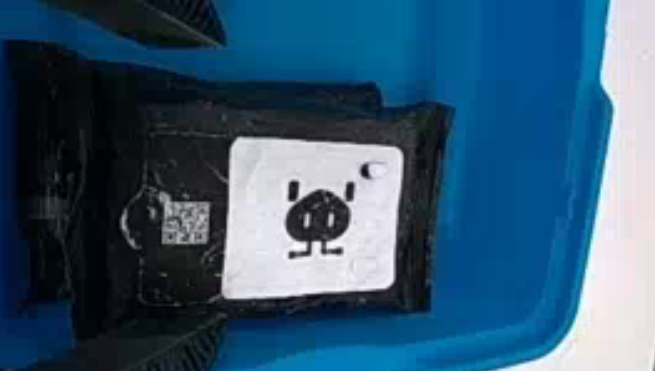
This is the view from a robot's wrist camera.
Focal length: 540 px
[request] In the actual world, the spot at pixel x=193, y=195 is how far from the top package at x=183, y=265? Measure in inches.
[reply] 0.9 inches
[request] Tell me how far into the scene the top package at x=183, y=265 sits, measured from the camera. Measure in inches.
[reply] 7.2 inches
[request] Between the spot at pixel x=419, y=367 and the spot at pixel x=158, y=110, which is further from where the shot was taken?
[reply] The spot at pixel x=419, y=367
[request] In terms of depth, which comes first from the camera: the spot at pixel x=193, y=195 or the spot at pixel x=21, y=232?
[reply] The spot at pixel x=193, y=195
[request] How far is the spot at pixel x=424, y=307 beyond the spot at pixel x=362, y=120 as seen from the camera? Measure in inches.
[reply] 1.5 inches
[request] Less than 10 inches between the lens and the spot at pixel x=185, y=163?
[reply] Yes
